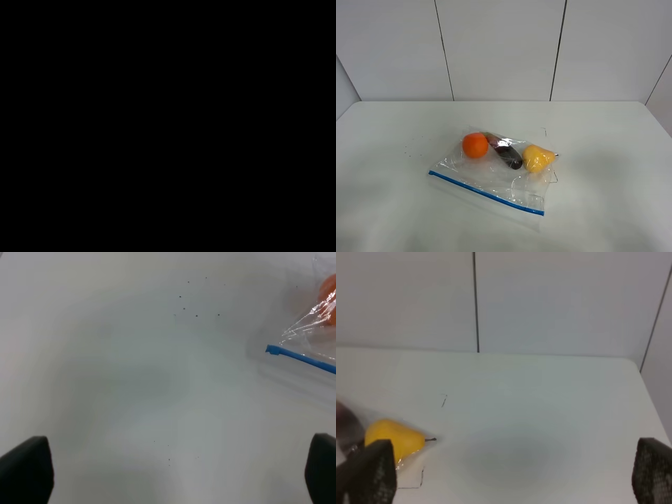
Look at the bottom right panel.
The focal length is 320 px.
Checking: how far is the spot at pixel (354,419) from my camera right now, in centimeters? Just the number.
58.7

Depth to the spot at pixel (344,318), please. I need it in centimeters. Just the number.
77.4

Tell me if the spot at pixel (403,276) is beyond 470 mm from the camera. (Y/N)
Y

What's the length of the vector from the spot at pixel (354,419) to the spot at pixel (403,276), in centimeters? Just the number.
32.0

